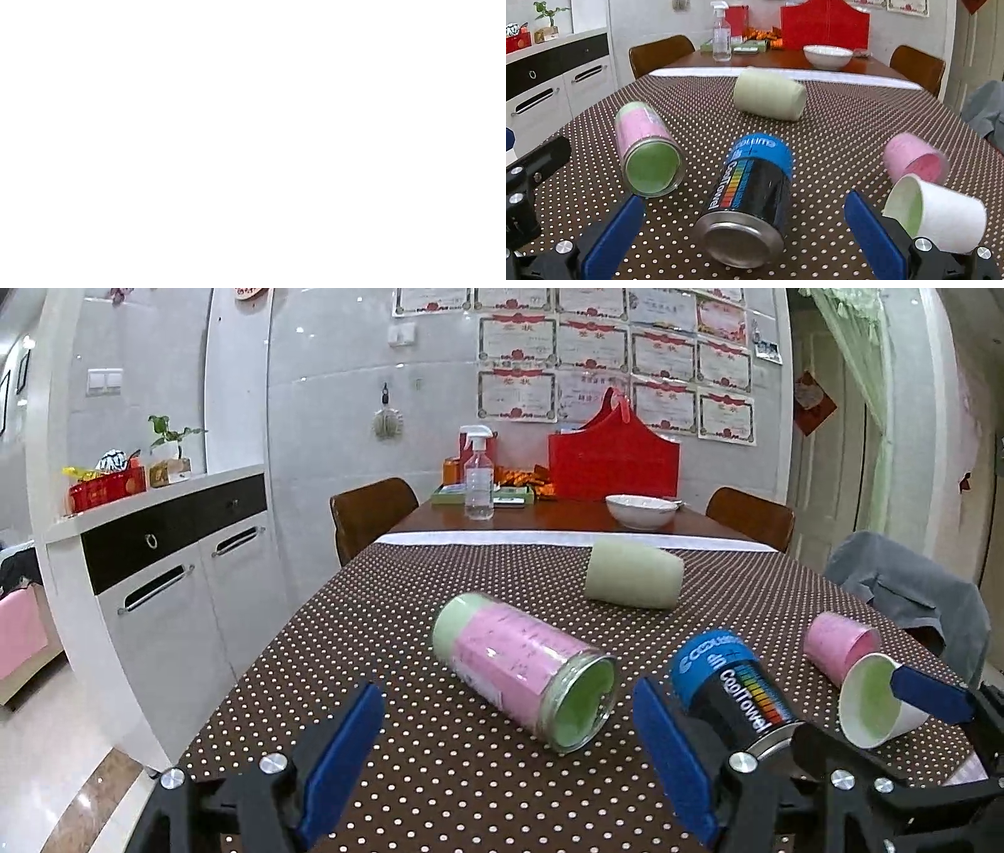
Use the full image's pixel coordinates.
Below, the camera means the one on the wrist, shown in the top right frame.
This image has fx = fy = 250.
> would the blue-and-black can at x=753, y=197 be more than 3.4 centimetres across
Yes.
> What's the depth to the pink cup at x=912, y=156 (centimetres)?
20.7
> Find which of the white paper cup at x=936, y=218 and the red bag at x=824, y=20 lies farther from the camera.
red bag
